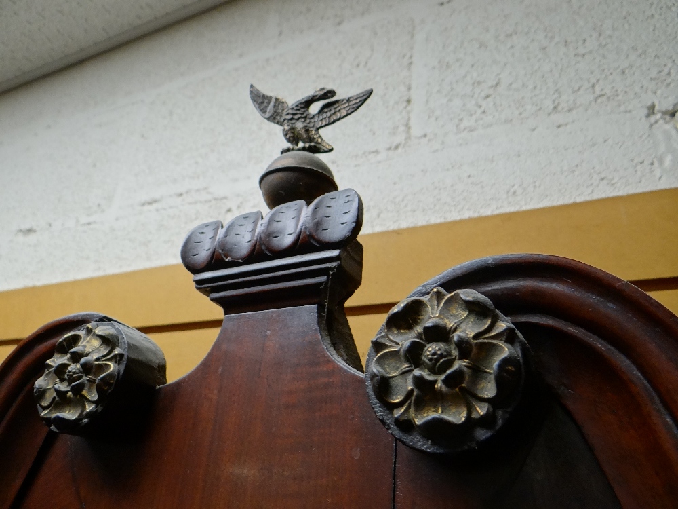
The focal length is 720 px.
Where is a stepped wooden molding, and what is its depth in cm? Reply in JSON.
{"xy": [276, 233], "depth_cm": 37.5}
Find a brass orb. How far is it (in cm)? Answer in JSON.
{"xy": [295, 179], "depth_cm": 41.8}
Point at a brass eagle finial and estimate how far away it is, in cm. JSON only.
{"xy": [304, 117], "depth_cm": 47.5}
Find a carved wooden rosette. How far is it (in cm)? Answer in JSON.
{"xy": [445, 370], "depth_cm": 29.7}
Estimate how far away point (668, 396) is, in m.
0.278
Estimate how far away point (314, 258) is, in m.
0.363
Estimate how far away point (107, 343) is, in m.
0.377
